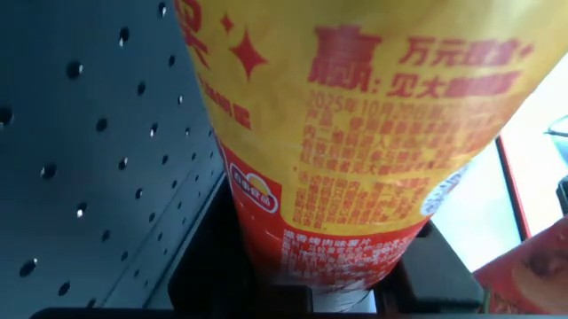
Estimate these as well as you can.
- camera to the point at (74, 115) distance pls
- 101 millimetres.
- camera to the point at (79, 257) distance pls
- 123 millimetres.
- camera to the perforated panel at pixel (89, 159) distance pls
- 113 millimetres.
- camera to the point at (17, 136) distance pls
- 84 millimetres.
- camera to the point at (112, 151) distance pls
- 124 millimetres.
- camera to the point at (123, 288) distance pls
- 163 millimetres.
